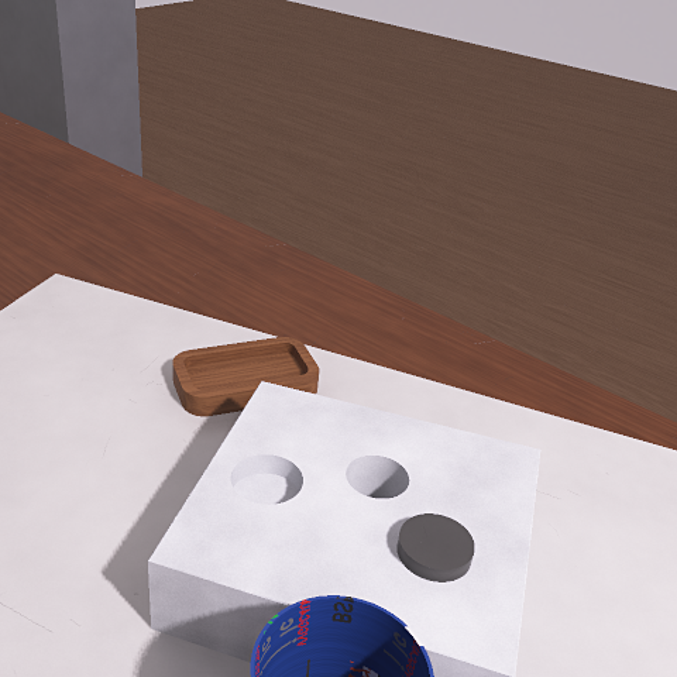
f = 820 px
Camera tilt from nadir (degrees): 58 degrees
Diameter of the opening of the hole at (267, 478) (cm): 3.5 cm
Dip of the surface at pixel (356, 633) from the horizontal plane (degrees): 87 degrees
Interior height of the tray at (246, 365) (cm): 0.8 cm
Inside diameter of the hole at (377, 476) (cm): 3.1 cm
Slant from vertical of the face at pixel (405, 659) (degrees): 3 degrees
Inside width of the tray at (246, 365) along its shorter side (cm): 3.9 cm
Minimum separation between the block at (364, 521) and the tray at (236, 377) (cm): 3.2 cm
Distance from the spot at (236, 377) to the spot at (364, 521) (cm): 17.9 cm
